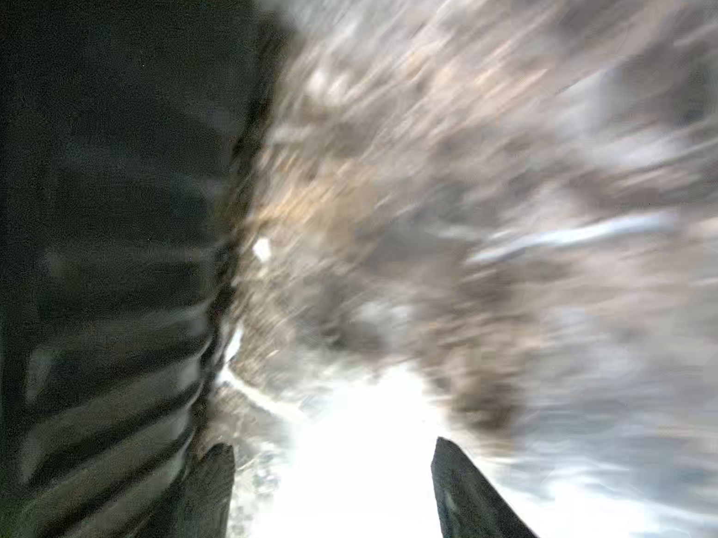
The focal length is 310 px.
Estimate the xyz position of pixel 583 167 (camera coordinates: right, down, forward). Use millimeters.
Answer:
(64, -27, 97)

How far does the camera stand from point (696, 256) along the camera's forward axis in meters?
0.090

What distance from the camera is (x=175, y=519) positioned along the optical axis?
60 millimetres

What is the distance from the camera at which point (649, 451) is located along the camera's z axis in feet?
0.308

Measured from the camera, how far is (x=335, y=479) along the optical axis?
0.125 metres

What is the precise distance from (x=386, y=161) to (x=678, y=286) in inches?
3.46

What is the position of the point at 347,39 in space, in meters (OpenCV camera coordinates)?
(-0.005, -0.079, 0.118)

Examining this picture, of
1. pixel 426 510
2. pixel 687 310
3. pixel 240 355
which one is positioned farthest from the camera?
pixel 240 355

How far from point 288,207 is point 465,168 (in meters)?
0.067

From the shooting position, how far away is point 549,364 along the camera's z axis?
0.331 feet

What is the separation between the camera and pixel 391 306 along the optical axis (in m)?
0.116

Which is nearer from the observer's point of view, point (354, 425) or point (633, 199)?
point (633, 199)

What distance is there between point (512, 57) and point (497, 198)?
4.0 centimetres

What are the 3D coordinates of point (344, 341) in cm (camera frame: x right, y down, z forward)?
(-0.6, 2.7, 12.2)

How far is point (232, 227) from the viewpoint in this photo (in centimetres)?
13.8

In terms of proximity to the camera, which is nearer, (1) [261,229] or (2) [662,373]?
(2) [662,373]

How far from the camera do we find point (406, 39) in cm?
11.1

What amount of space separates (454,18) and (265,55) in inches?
2.90

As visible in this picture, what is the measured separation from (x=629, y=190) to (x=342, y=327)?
9.5cm

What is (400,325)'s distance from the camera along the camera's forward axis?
11.5cm

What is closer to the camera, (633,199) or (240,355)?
(633,199)

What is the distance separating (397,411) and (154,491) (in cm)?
10.5

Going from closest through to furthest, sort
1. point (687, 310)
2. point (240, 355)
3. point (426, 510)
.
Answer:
point (687, 310) < point (426, 510) < point (240, 355)
